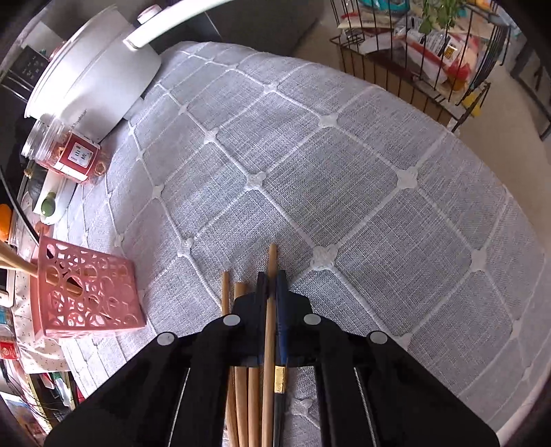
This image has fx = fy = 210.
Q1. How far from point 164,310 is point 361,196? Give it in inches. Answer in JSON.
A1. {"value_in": 6.5}

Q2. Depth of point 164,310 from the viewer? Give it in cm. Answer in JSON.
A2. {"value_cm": 14.4}

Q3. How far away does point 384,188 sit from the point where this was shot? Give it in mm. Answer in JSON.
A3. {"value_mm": 113}

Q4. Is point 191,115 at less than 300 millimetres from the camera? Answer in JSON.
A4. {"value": true}

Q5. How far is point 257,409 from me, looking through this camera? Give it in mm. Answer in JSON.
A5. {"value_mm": 100}

